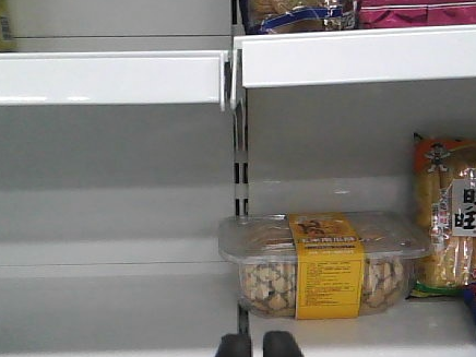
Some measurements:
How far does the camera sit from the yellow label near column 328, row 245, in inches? 23.3
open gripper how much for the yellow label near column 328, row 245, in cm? 6.9
